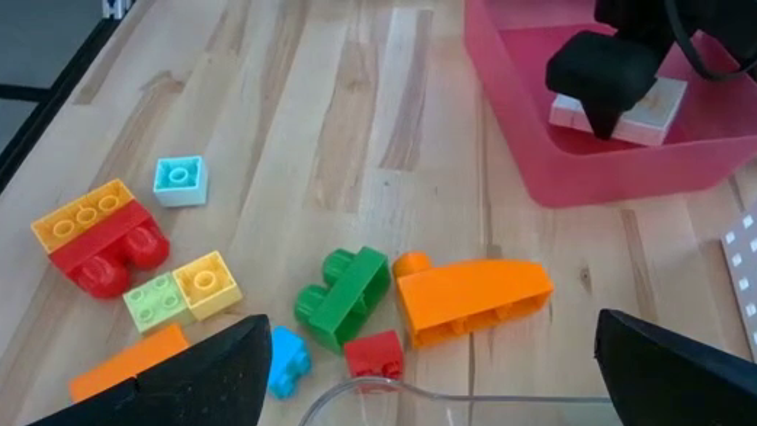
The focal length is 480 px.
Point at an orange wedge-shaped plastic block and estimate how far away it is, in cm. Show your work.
Location: (474, 297)
Edges: (402, 307), (544, 270)
Span in the image = √((544 - 402)² + (307 - 270)²) = 147 px
Physical span ≈ 9.7 cm
Depth = focal length · physical span / span in the image = 480 · 9.7 / 147 = 31.7 cm
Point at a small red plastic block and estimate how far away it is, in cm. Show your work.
Location: (375, 356)
Edges: (347, 366), (402, 352)
Span in the image = √((402 - 347)² + (366 - 352)²) = 57 px
Physical span ≈ 3.2 cm
Depth = focal length · physical span / span in the image = 480 · 3.2 / 57 = 26.9 cm
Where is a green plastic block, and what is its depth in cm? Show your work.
Location: (342, 288)
Edges: (312, 334), (375, 250)
Span in the image = √((375 - 312)² + (334 - 250)²) = 105 px
Physical span ≈ 6.7 cm
Depth = focal length · physical span / span in the image = 480 · 6.7 / 105 = 30.6 cm
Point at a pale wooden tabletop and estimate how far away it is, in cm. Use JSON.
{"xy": [302, 133], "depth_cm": 40.7}
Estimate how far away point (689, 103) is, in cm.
42.3
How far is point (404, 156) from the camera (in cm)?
39.9
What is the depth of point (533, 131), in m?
0.34
